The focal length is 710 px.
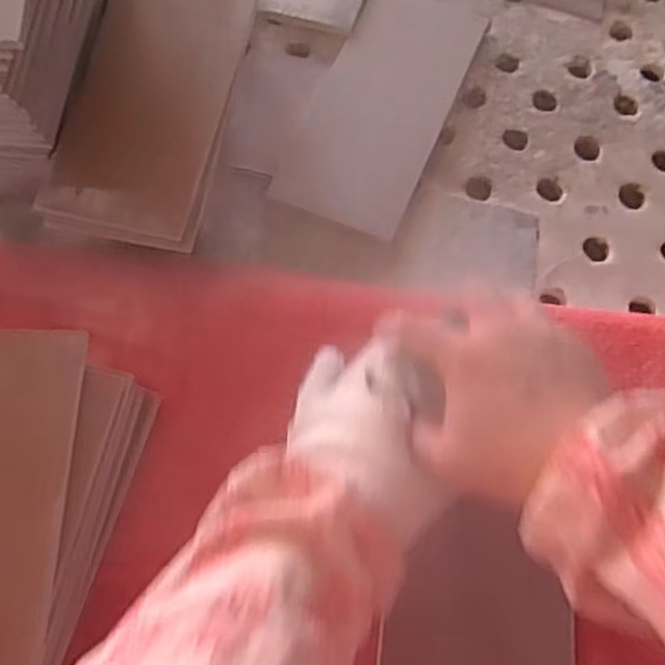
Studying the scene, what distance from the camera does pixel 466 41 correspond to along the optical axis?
0.715 meters

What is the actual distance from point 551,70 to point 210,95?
0.345m

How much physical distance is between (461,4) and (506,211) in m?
0.243

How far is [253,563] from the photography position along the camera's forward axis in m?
0.354

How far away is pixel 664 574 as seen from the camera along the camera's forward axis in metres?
0.299

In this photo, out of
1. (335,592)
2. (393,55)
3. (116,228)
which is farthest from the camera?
(393,55)

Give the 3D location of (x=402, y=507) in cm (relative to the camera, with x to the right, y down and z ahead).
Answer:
(3.8, 9.8, 41.2)

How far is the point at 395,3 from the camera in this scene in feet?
2.399

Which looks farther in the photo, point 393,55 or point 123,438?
point 393,55

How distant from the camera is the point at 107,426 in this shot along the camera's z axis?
0.489 meters

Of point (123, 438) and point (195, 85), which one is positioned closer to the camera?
point (123, 438)

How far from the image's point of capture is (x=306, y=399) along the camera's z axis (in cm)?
47.5

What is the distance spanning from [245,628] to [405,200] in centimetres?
43.0

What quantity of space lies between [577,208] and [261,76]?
12.82 inches

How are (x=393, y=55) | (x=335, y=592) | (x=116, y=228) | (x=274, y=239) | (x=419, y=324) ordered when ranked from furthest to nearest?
(x=393, y=55)
(x=274, y=239)
(x=116, y=228)
(x=419, y=324)
(x=335, y=592)

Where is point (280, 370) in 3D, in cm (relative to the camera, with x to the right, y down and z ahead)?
(-4.1, 2.9, 55.0)

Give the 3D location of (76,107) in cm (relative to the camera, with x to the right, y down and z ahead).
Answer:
(-21.7, -19.0, 57.9)

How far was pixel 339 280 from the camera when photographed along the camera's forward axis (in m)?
0.610

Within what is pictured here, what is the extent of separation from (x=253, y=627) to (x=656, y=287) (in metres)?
0.482

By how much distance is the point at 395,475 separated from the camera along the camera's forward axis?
0.412 meters

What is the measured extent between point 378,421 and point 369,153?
332 millimetres

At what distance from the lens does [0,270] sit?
1.859 feet
